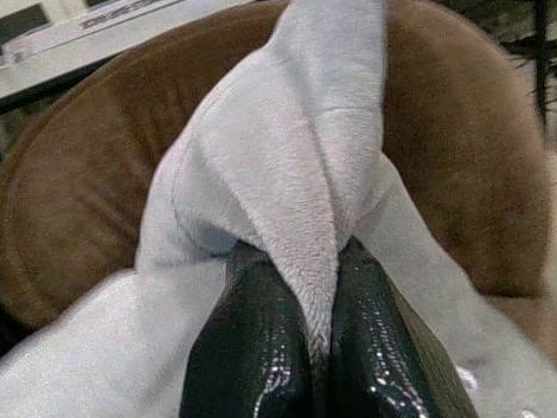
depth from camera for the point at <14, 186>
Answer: That's 75.7 cm.
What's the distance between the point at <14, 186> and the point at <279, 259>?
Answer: They're about 80.6 cm apart.
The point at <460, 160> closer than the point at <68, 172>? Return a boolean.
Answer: True
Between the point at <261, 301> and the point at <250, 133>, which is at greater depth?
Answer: The point at <250, 133> is further.
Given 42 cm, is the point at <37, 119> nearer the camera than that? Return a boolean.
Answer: False
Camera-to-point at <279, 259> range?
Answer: It's 7.3 cm away.
